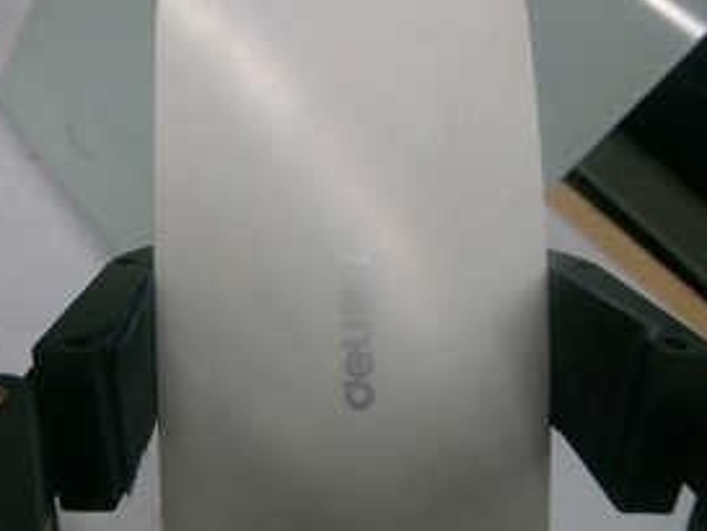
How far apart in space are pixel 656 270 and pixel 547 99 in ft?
1.232

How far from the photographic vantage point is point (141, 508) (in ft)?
0.571

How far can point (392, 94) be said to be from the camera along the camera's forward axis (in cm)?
8.9

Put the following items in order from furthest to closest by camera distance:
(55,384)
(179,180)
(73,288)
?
(73,288) > (179,180) > (55,384)

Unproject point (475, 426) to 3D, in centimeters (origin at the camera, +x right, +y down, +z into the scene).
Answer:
(1.8, 2.5, 8.8)

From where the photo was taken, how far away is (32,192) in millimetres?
230

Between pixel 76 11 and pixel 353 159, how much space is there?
204 millimetres

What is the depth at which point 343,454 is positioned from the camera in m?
0.086

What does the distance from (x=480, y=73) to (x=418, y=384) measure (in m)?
0.050

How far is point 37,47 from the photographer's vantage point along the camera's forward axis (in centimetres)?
23.9

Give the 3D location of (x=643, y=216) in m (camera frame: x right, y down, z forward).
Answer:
(0.772, -0.132, 1.580)

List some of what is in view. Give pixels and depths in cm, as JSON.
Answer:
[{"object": "eraser", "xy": [350, 257], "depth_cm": 8.6}]

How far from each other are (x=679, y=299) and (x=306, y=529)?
0.465 m

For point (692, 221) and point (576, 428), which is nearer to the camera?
point (576, 428)

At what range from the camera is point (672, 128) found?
1461 millimetres

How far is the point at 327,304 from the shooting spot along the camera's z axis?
8.5 cm

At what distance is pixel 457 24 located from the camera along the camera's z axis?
9.1 centimetres
